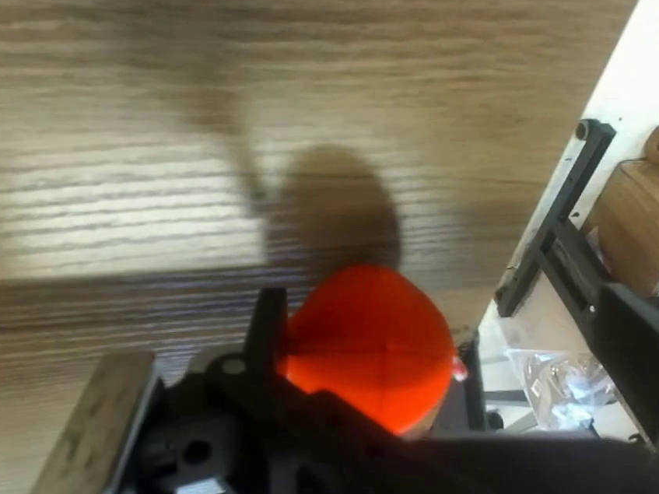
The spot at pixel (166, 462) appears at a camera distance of 0.110 m.
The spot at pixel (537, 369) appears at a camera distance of 1.141 m.
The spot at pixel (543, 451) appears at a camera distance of 0.091 m.
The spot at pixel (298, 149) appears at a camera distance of 0.149 m.
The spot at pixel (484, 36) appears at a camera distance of 0.135 m.
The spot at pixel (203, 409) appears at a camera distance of 0.111 m.
